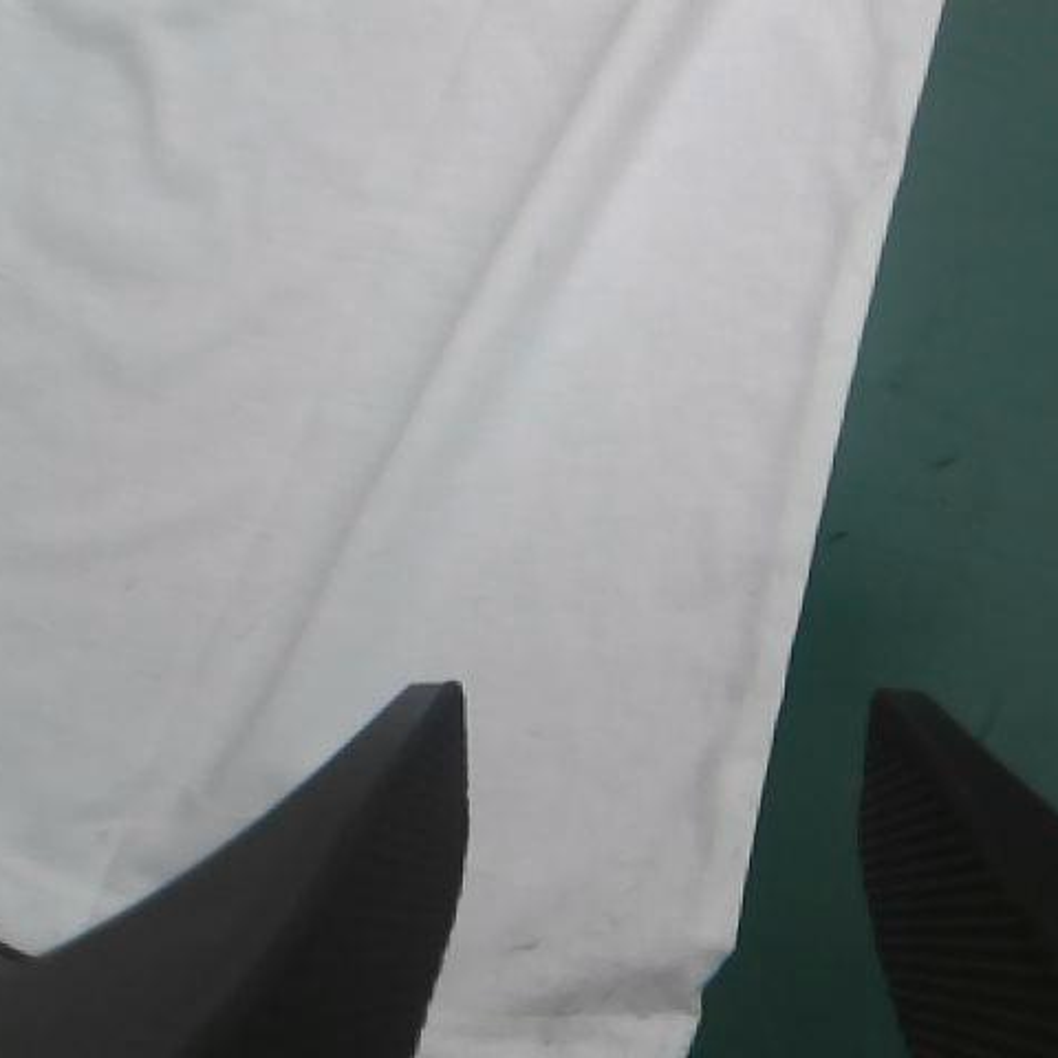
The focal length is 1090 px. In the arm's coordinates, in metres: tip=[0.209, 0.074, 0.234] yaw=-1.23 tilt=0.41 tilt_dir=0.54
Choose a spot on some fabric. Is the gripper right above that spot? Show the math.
Fabric: pixel (402, 340)
Spot straight below the gripper: (705, 631)
Error right in the image ≈ -0.079 m
Error up in the image ≈ 0.073 m
Image right, in the arm's axes = (cos(yaw), sin(yaw)) = (cos(-1.23), sin(-1.23)) = (0.334, -0.942)
Image up, in the arm's axes = (-sin(yaw), cos(yaw)) = (0.942, 0.334)
Move = error right * image right + error up * image up = -0.079 * (0.334, -0.942) + 0.073 * (0.942, 0.334) = (0.042, 0.099) m
Target = tip + move = (0.209, 0.074) + (0.042, 0.099) = (0.251, 0.173) m
Length of the move = sqrt(0.042^2 + 0.099^2) = 0.108 m
Lined up (within 0.02 m)? 0.108 >= 0.02, so no
